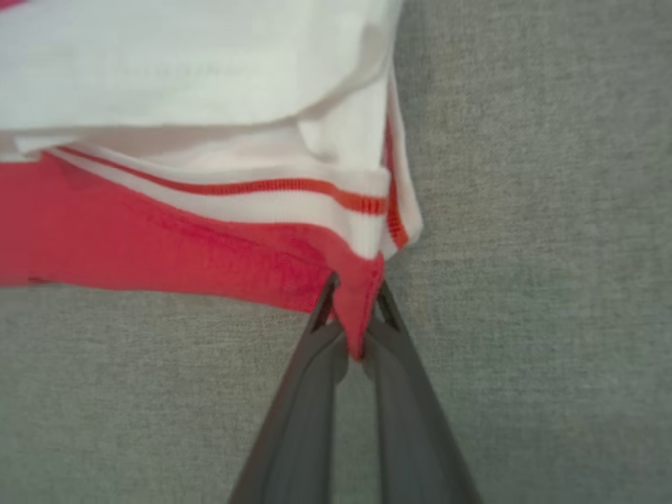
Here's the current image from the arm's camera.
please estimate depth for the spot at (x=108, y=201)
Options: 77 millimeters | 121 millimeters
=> 121 millimeters
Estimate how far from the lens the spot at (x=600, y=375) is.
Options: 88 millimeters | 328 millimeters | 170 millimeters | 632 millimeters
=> 88 millimeters
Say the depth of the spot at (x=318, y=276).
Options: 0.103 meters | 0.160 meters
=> 0.103 meters
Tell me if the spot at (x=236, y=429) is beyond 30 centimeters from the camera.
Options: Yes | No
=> No
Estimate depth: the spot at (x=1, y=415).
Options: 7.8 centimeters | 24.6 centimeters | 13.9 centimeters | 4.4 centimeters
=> 13.9 centimeters
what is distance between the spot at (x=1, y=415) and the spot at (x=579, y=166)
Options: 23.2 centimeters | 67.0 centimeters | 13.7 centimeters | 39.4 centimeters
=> 23.2 centimeters
